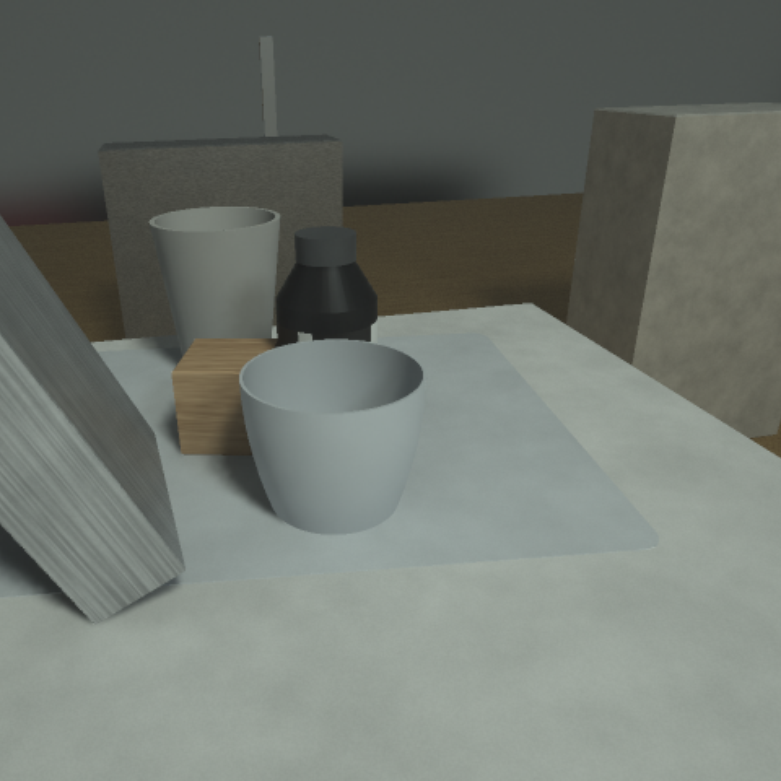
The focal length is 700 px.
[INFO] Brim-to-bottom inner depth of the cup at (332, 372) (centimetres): 6
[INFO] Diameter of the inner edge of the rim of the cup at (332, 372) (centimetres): 8
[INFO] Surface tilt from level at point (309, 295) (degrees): 58
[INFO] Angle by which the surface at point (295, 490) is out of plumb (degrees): 12
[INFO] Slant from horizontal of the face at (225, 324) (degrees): 83
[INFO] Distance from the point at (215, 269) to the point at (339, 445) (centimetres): 18
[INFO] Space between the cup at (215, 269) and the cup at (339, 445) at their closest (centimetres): 10
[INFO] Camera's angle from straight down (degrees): 65
